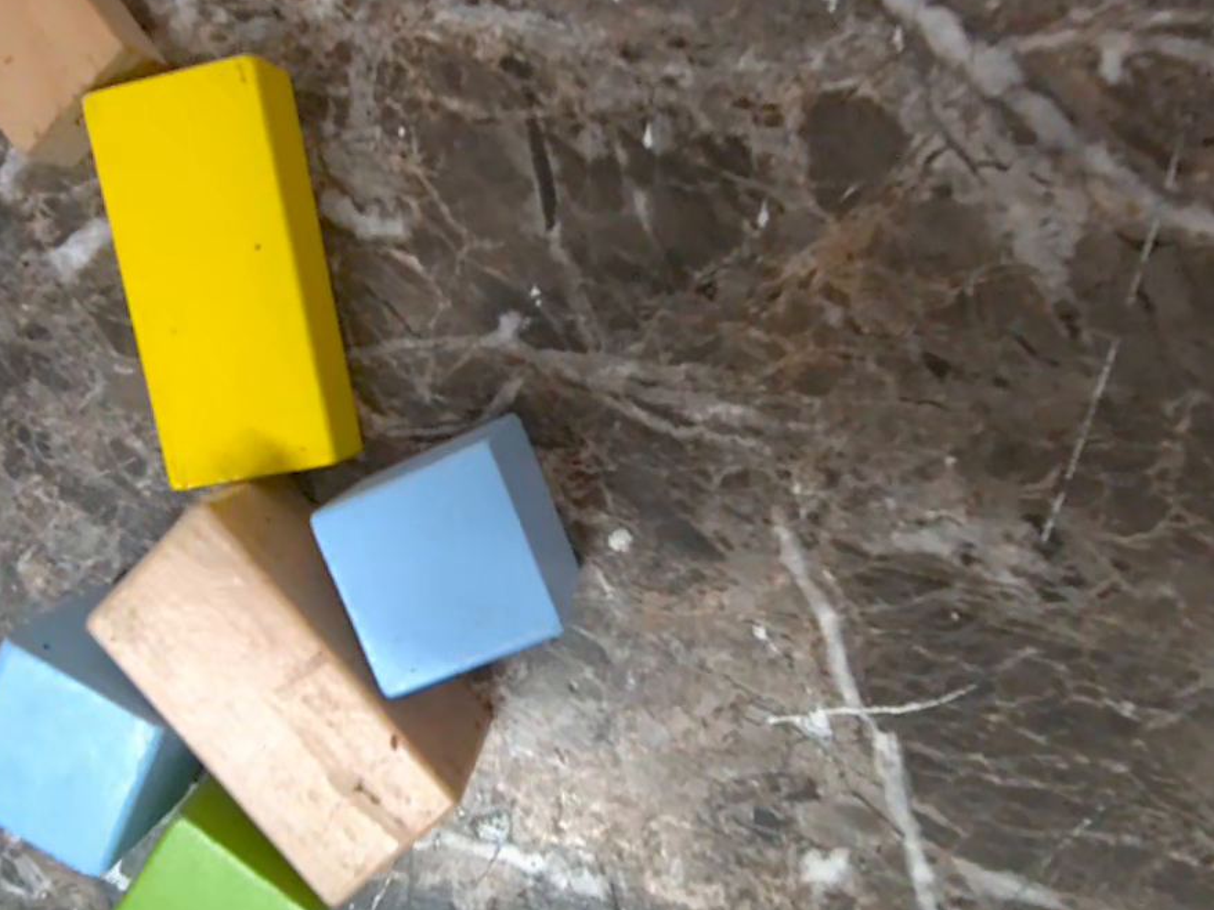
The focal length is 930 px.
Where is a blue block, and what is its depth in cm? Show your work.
Location: (445, 545)
Edge pixels: (411, 461), (493, 660)
Size in pixels = √((493 - 411)² + (660 - 461)²) = 215 px
Actual size ≈ 3.0 cm
Depth = focal length · actual size / size in pixels = 930 · 3.0 / 215 = 13.0 cm
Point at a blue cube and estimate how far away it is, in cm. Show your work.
Location: (76, 769)
Edge pixels: (0, 651), (119, 857)
Size in pixels = √((119 - 0)² + (857 - 651)²) = 238 px
Actual size ≈ 3.7 cm
Depth = focal length · actual size / size in pixels = 930 · 3.7 / 238 = 14.5 cm
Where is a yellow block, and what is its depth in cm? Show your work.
Location: (197, 136)
Edge pixels: (127, 294), (321, 253)
Size in pixels = √((321 - 127)² + (294 - 253)²) = 198 px
Actual size ≈ 3.2 cm
Depth = focal length · actual size / size in pixels = 930 · 3.2 / 198 = 15.0 cm
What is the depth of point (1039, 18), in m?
0.14
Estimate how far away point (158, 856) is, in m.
0.15
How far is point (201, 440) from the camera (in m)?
0.15
